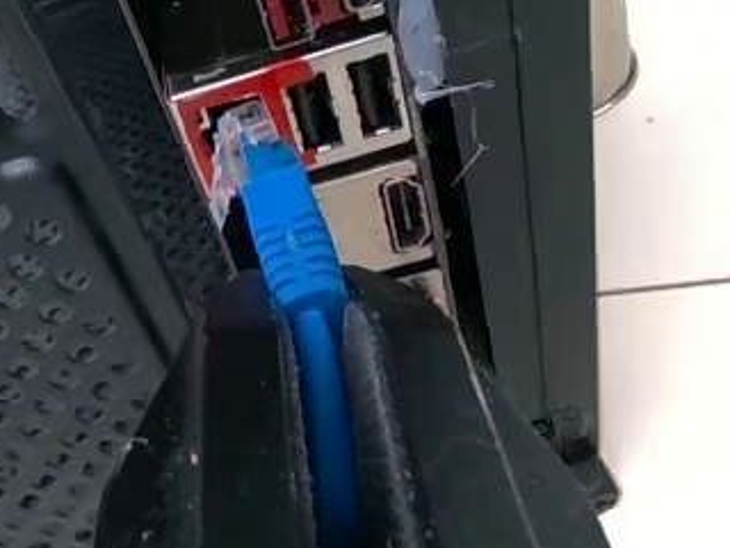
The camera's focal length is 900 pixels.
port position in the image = column 213, row 119
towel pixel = Not found
